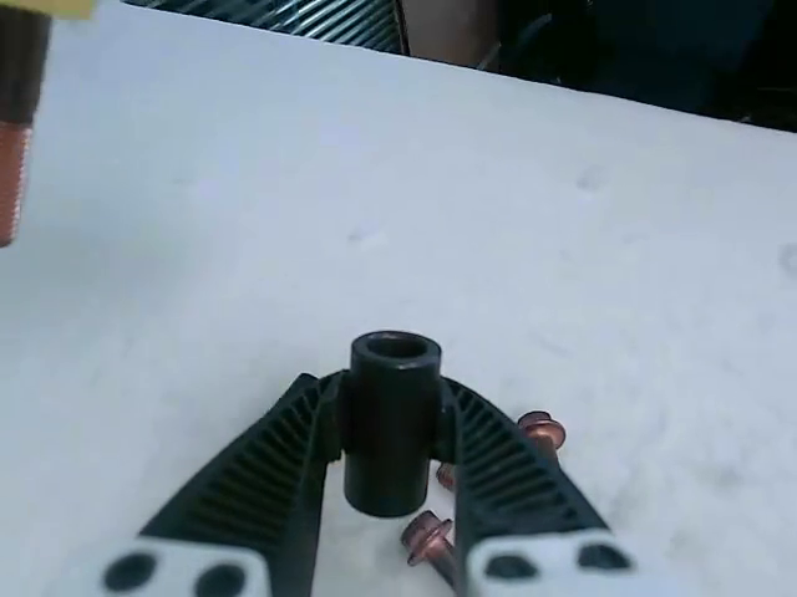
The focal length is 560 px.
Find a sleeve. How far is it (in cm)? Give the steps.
Location: (392, 417)
Edge pixels: (370, 514), (407, 332)
Size in pixels = sqrt((407 - 370)^2 + (514 - 332)^2) = 186 px
Actual size ≈ 4.1 cm
Distance from the camera = focal length * actual size / size in pixels = 560 * 4.1 / 186 = 12.3 cm
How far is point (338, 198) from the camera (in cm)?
34.6
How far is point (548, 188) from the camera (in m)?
0.348
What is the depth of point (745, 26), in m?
0.438
